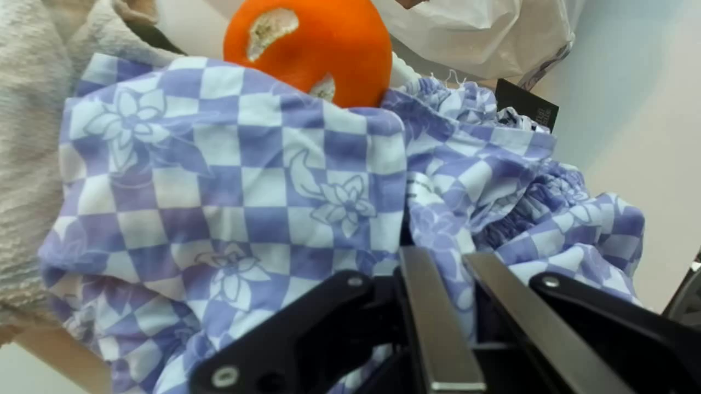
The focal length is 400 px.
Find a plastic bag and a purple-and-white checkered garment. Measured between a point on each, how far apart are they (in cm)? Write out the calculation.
Plastic bag: pixel (493, 39), depth ≈ 27.8 cm
Purple-and-white checkered garment: pixel (242, 184), depth ≈ 13.5 cm
Gap across the image ≈ 17.1 cm
Depth gap = 27.8 - 13.5 = 14.3 cm
Total distance = √(gap across the image² + depth gap²) = √(17.1² + 14.3²) = 22.3 cm
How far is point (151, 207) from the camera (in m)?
0.13
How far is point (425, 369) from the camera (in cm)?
7.4
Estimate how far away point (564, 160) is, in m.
0.39
